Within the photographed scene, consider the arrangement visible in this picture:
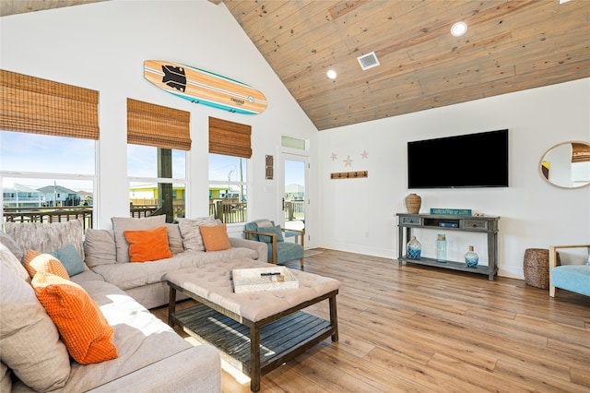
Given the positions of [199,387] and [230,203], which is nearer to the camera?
[199,387]

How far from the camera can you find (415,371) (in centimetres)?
197

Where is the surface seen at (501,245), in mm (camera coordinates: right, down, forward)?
(3001, 718, 4266)

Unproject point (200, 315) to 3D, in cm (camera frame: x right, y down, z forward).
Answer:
(-83, 105, 259)

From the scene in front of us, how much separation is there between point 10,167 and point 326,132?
16.5 feet

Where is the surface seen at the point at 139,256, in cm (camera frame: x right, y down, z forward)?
(-166, 64, 313)

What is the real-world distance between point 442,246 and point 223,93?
4202mm

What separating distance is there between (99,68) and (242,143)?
216cm

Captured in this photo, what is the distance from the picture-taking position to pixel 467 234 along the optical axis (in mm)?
4539

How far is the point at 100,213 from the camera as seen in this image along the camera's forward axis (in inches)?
136

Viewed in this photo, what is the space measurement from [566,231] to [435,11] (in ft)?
10.6

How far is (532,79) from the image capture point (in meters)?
3.87

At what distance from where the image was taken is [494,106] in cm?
430

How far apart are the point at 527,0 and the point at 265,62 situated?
375 centimetres

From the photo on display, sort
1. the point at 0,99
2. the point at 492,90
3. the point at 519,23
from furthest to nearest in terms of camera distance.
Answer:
the point at 492,90
the point at 519,23
the point at 0,99

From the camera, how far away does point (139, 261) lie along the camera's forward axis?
10.2 feet

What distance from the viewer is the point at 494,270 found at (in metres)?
4.08

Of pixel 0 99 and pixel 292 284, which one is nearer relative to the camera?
pixel 292 284

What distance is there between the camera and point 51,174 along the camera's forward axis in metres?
3.21

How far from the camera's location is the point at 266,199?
210 inches

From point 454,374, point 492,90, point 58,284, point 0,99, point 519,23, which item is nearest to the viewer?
point 58,284

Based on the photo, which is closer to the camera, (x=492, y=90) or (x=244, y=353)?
(x=244, y=353)

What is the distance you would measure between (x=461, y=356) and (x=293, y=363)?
48.2 inches
